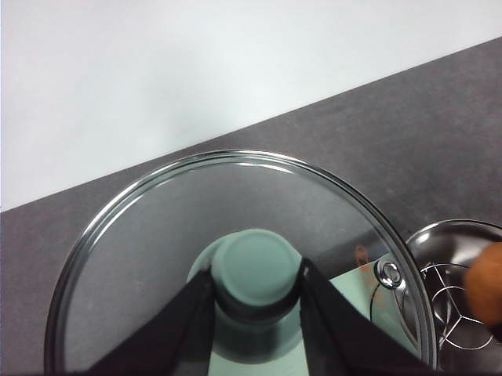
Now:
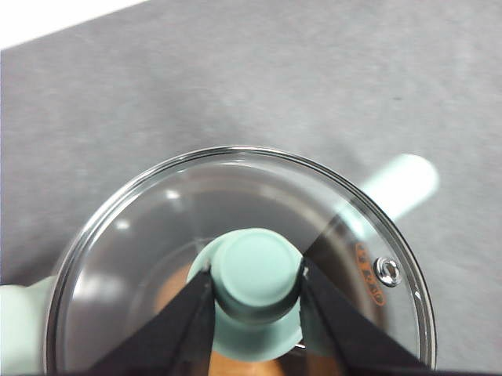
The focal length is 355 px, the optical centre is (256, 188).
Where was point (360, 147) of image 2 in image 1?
out of view
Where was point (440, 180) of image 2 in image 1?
out of view
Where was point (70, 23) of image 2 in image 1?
[279, 112]
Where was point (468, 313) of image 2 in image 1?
out of view
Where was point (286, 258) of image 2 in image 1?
moved
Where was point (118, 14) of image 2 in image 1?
[310, 106]
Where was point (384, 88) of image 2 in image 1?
out of view
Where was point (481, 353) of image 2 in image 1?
out of view
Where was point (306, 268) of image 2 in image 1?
on the gripper
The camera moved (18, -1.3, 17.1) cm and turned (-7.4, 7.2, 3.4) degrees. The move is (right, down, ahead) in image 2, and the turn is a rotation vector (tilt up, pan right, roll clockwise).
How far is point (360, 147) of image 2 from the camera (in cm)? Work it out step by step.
In image 1: out of view, so can't triangulate
Estimated depth ≈ 37.4 cm
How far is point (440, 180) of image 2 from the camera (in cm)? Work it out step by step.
In image 1: out of view, so can't triangulate
Estimated depth ≈ 36.0 cm
